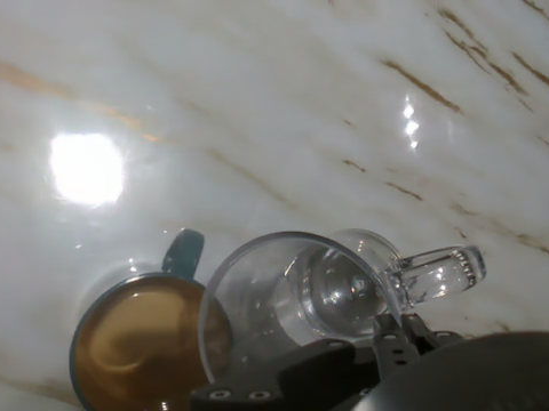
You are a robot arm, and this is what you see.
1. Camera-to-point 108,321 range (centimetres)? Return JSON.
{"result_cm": 27.4}
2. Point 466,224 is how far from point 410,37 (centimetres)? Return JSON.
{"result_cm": 17.6}
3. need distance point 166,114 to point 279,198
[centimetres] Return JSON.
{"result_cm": 10.6}
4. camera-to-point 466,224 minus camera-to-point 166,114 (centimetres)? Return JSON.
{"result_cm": 6.9}
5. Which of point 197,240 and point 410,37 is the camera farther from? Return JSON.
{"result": "point 410,37"}
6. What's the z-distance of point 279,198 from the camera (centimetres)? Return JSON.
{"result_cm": 41.3}
